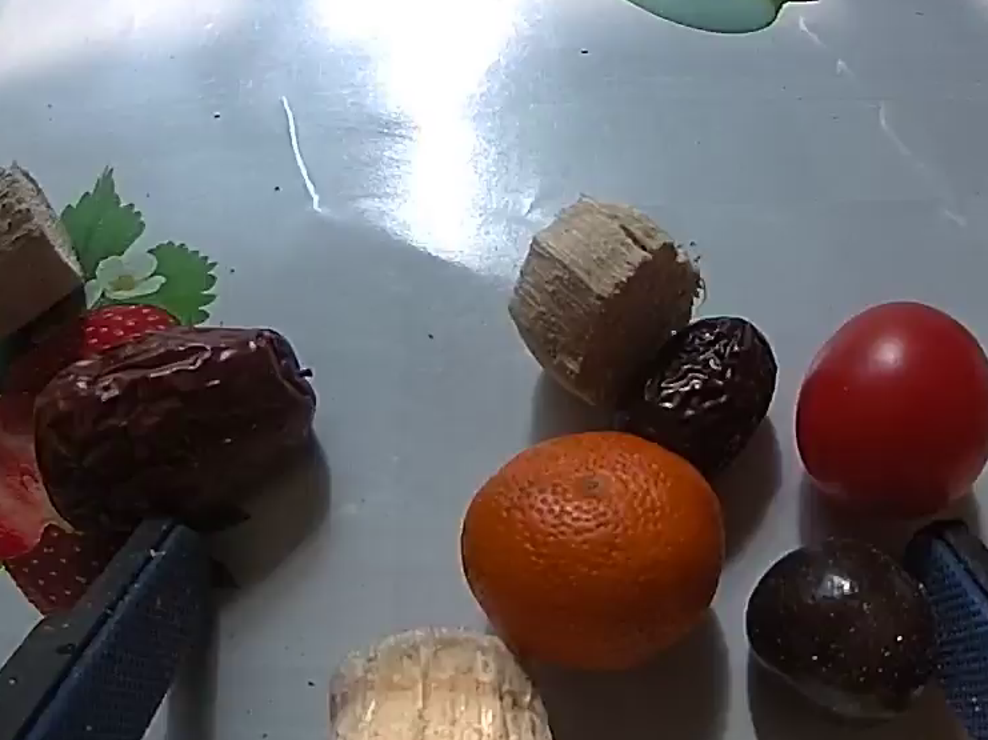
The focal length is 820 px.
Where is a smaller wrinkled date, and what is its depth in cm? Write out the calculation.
Pixel: (703, 391)
Endpoints: (659, 358), (759, 425)
Span in the image = √((759 - 659)² + (425 - 358)²) = 120 px
Actual span ≈ 1.7 cm
Depth = focal length · actual span / span in the image = 820 · 1.7 / 120 = 11.6 cm
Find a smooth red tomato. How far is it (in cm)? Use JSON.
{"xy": [896, 404], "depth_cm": 9.9}
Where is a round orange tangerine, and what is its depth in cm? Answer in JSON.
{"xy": [592, 544], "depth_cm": 8.7}
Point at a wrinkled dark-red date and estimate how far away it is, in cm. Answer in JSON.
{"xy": [176, 422], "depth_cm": 10.1}
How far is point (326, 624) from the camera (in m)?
0.104
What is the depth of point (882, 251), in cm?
14.3
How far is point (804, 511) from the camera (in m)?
0.115
